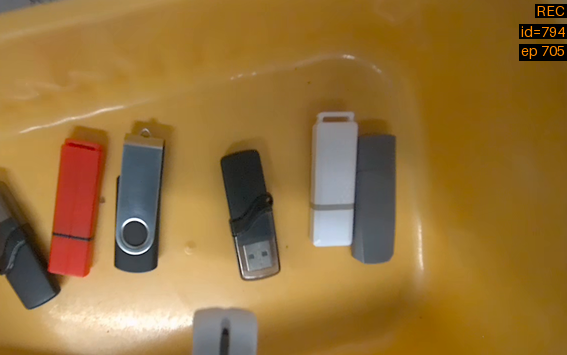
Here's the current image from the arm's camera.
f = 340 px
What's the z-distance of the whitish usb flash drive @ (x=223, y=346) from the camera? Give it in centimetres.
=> 7.2 cm
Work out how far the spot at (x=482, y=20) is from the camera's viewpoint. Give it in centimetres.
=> 11.8 cm
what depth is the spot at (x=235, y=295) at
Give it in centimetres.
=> 15.8 cm
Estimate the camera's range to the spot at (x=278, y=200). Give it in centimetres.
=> 15.7 cm
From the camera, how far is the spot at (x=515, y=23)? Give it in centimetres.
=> 11.1 cm
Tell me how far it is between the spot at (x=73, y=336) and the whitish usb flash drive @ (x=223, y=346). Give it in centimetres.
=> 11.8 cm
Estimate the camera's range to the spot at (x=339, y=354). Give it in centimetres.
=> 16.9 cm
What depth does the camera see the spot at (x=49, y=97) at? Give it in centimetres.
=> 12.5 cm
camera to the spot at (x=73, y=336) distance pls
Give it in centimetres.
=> 14.2 cm
